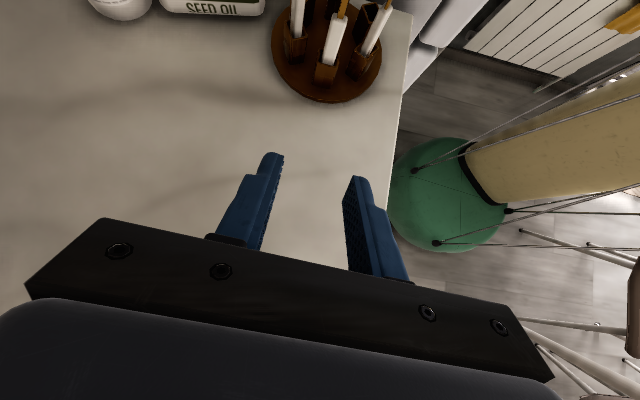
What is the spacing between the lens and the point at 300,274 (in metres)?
0.063

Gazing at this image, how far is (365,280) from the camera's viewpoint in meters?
0.068

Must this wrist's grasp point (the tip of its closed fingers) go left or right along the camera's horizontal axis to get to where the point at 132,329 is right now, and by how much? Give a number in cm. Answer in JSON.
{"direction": "left", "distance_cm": 2.8}

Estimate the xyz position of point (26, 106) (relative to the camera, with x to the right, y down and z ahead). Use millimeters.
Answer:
(-325, -104, 290)

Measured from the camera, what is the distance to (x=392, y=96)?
0.361 m

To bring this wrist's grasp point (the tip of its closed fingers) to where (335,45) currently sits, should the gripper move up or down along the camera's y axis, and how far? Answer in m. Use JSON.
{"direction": "up", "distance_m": 0.146}

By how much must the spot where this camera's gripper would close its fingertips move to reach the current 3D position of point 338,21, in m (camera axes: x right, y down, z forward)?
(0.020, -0.151, 0.086)

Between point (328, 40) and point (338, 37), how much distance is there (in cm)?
1.2

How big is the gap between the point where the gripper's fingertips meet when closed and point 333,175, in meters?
0.185

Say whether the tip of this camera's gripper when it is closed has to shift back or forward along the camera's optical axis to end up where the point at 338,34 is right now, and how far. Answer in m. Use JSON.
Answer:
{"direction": "forward", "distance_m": 0.100}

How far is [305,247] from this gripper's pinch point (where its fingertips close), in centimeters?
18.2

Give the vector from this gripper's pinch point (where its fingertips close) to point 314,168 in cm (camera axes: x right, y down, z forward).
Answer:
(-0.4, -2.8, 18.0)

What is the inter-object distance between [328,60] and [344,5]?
69mm

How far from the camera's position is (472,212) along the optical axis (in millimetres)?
1117

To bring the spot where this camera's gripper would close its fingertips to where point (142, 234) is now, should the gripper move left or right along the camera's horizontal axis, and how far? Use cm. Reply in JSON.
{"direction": "left", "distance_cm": 3.7}

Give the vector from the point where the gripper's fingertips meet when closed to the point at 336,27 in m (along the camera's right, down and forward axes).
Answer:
(0.019, -0.149, 0.092)

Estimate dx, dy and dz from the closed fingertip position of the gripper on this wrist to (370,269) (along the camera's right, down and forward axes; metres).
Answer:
(0.021, 0.036, -0.060)

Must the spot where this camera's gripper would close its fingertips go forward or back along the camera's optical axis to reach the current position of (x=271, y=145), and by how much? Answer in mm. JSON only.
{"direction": "forward", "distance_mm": 175}

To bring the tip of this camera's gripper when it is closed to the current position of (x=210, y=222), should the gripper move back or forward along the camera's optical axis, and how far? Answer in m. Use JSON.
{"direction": "forward", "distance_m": 0.153}
